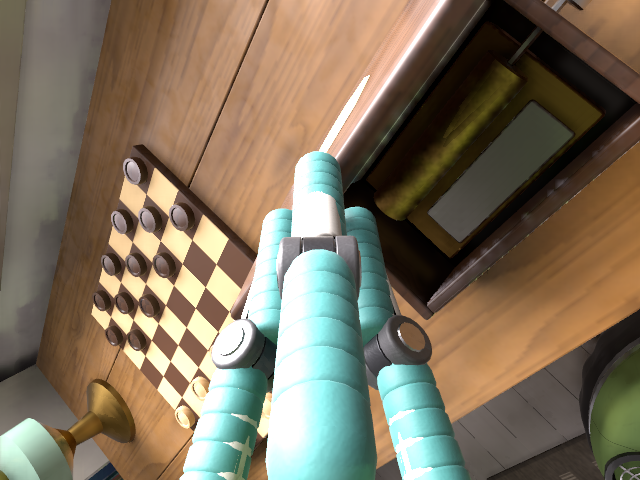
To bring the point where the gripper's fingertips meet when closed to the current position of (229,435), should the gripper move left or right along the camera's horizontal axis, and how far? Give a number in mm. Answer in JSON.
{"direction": "left", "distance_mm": 19}

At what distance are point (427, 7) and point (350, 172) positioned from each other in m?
0.052

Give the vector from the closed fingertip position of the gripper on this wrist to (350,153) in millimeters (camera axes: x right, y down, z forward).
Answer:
(10, -24, 4)

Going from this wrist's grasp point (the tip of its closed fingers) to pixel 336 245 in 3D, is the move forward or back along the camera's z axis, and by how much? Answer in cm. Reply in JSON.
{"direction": "back", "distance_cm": 4.7}

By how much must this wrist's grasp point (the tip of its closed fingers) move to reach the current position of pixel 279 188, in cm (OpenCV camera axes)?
(-3.6, -4.2, 24.9)

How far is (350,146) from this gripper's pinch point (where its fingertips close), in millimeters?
28

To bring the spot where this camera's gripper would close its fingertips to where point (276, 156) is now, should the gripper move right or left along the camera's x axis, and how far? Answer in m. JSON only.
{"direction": "left", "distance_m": 0.037}

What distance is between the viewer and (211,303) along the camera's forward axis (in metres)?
0.464

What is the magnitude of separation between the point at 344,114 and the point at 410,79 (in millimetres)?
70

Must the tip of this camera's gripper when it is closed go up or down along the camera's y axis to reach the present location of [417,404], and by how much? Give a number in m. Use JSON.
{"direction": "down", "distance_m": 0.040}

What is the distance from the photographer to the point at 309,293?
7.2cm

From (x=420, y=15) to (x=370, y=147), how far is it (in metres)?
0.041

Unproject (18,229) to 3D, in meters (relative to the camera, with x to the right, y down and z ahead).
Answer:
(-0.446, -0.016, 0.639)

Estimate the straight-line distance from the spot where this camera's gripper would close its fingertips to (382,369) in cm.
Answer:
4.7

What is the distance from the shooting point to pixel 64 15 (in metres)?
0.461

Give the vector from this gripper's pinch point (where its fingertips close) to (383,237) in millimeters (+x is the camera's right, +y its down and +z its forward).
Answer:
(43, 2, 157)

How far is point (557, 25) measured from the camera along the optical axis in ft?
0.602

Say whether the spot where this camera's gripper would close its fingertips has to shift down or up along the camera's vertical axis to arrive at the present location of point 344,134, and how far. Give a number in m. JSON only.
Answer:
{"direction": "up", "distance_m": 0.032}

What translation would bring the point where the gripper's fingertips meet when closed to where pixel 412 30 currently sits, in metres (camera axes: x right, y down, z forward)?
(0.027, -0.058, -0.006)

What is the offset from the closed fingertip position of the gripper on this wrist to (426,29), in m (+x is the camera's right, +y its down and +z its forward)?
(0.028, -0.051, -0.020)
